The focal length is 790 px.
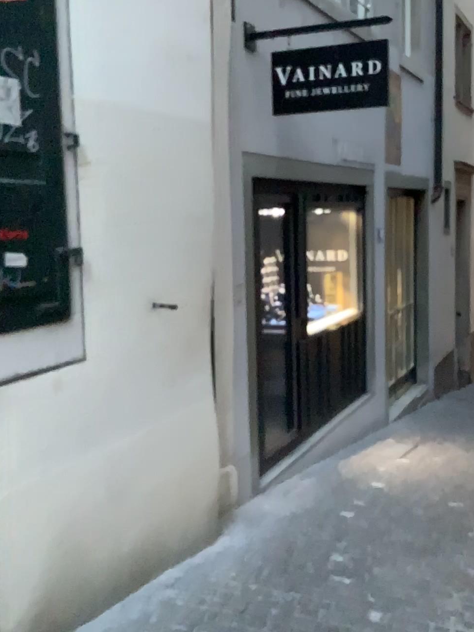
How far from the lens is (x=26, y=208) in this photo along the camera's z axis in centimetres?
272

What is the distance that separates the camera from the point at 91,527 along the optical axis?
10.4 ft

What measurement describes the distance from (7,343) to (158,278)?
984 millimetres

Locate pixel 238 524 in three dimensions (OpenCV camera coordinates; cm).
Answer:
(1, 117, 452)

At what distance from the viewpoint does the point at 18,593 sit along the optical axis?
2795 millimetres

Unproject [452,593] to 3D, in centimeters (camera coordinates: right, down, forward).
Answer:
(98, 127, 362)

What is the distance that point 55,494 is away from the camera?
2957mm

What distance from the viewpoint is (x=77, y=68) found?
2960 mm

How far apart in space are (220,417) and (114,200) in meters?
1.95

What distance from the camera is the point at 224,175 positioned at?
15.2 ft

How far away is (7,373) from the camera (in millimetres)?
2689

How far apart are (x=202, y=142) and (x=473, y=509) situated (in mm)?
2846

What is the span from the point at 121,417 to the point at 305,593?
3.73 ft

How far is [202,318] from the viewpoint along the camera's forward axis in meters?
4.09

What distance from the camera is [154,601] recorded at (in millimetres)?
3402

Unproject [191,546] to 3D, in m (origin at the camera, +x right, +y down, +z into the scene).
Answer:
(-0.23, 1.17, 4.09)
